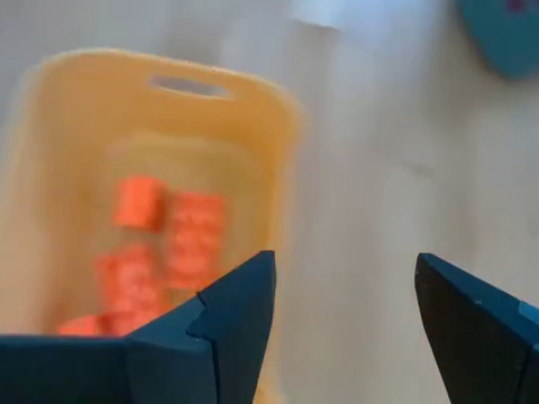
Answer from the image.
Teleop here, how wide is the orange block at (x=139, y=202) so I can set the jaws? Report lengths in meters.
0.027 meters
